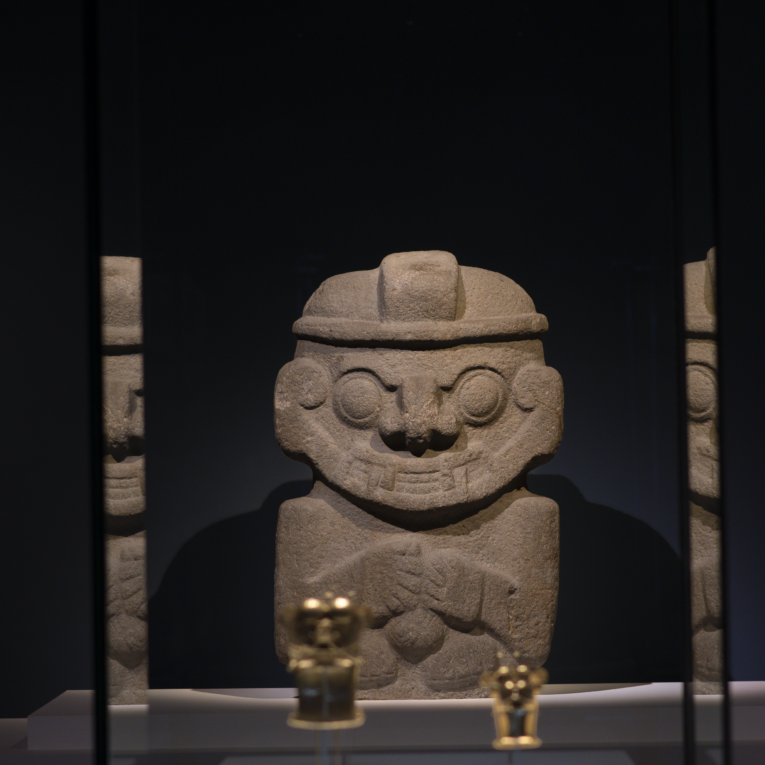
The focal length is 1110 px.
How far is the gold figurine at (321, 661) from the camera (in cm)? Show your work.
Endpoints: (326, 592), (326, 729)
Real size: about 24.3 cm
Apparent size = 729 - 592 = 137 px
Distance = focal length * real size / apparent size = 1110 * 24.3 / 137 = 196.9 cm
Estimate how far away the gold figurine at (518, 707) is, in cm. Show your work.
Endpoints: (500, 651), (500, 749)
Real size: about 18.2 cm
Apparent size = 749 - 651 = 98 px
Distance = focal length * real size / apparent size = 1110 * 18.2 / 98 = 206.1 cm
